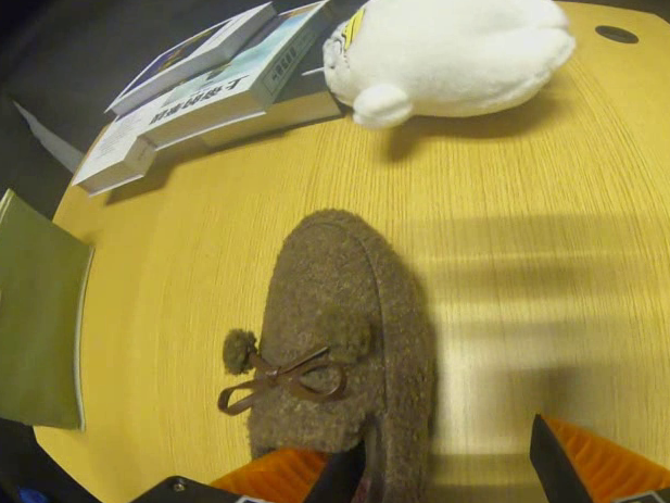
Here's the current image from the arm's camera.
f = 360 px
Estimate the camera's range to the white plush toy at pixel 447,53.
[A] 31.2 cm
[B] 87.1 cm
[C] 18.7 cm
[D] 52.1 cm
[C]
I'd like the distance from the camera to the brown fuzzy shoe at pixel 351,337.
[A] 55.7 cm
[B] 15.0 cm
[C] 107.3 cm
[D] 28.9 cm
[B]
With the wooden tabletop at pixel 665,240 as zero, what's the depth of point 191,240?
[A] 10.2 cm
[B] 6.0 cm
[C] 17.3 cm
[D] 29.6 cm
[C]
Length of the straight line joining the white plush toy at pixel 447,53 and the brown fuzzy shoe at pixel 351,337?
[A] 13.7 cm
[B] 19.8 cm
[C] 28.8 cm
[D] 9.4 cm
[B]
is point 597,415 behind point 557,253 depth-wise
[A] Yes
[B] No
[B]
